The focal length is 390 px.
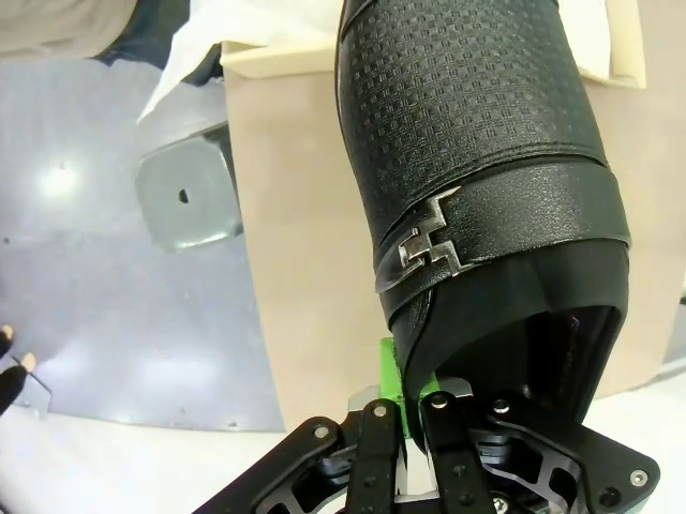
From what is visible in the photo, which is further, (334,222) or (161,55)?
(161,55)

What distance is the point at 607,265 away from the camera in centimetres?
9.3

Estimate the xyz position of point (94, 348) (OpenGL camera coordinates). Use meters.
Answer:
(-1.176, -0.401, -1.542)

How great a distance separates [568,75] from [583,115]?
0.014m

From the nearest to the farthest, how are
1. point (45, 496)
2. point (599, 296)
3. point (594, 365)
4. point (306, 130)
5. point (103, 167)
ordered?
point (599, 296) → point (594, 365) → point (306, 130) → point (103, 167) → point (45, 496)

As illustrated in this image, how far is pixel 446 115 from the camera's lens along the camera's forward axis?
0.104 metres

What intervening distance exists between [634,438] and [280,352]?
63.69 inches

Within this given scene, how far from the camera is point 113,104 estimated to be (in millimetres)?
1166

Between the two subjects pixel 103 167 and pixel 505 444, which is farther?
pixel 103 167

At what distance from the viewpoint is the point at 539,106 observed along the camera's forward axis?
3.78 inches

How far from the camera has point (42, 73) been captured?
3.600 ft

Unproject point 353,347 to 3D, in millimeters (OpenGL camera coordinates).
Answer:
(10, -98, -447)

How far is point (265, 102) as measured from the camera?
356 mm

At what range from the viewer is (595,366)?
11.5 centimetres

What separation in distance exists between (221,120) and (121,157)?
1.379ft

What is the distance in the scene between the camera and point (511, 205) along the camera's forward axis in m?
0.095

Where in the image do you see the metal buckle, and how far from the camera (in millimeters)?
(428,239), 106 millimeters

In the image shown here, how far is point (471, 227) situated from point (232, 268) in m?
1.359
